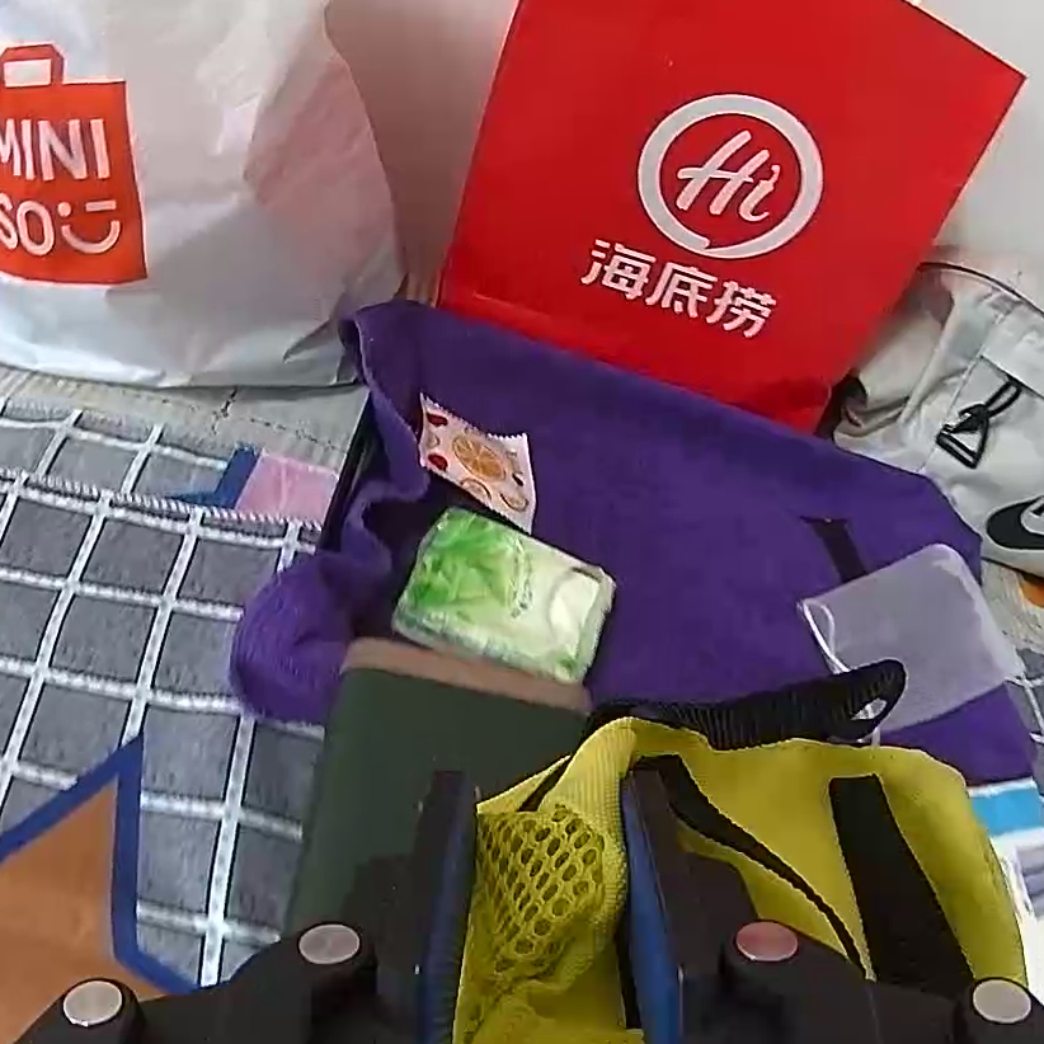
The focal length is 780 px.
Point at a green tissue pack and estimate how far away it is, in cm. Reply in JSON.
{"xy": [506, 592], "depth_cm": 29.8}
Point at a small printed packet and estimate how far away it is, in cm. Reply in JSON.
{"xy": [480, 465], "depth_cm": 34.7}
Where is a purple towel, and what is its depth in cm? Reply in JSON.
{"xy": [683, 503], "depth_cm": 39.8}
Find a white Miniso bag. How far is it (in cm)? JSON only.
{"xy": [137, 135], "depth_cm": 20.8}
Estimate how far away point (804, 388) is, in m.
0.403
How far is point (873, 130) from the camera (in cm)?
28.3
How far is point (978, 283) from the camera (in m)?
0.366
